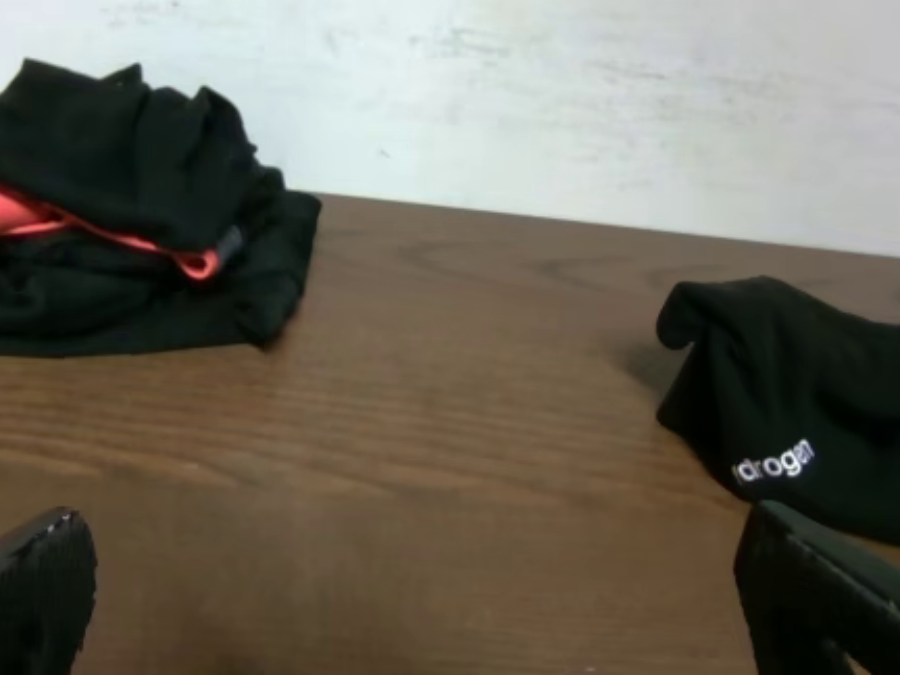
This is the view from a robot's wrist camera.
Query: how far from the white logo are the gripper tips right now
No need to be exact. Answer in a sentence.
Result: The white logo is located 12 inches from the end effector's fingertips.
